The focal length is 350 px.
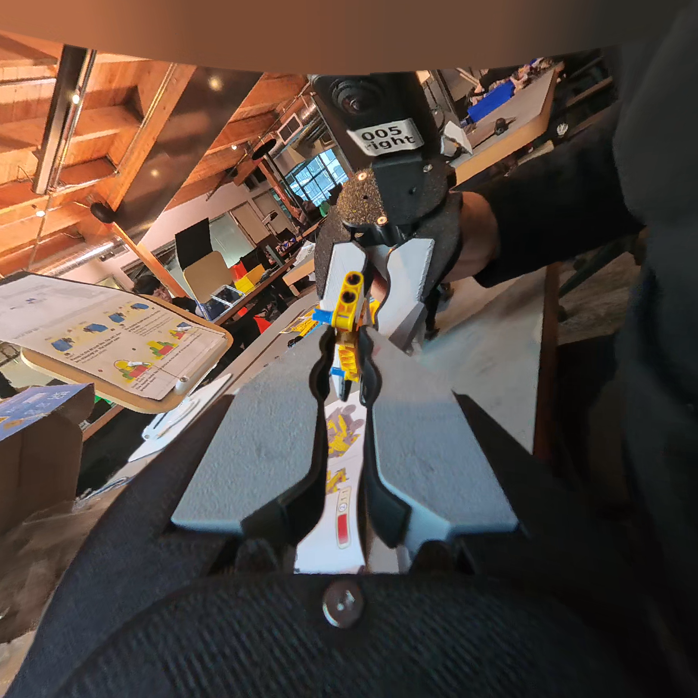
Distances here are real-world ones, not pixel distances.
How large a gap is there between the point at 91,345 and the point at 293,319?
0.430m

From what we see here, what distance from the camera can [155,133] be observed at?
5.014m

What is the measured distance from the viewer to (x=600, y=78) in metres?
2.063

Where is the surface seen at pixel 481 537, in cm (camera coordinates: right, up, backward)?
(2.4, -3.4, -6.1)

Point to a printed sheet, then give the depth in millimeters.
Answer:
(113, 337), 620 millimeters

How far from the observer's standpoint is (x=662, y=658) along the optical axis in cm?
12.9

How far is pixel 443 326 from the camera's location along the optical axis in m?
0.358

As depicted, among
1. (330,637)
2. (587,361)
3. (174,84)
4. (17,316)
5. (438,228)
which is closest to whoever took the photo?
(330,637)

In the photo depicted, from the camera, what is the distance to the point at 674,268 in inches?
5.82

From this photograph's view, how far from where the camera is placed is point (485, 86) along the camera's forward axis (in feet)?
9.621

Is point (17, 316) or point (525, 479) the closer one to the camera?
point (525, 479)

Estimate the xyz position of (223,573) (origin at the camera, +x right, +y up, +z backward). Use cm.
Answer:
(-2.1, -3.9, -5.8)

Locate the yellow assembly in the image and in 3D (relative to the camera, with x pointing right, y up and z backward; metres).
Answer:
[348,302], at (0.000, 0.017, -0.135)

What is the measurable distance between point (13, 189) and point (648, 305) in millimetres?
6808

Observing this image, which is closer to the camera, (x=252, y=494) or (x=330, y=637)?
(x=330, y=637)

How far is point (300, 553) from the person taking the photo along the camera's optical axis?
0.198m

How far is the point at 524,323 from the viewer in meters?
0.277

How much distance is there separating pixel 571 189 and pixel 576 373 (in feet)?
0.498

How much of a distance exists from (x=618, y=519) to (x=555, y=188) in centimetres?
23.5
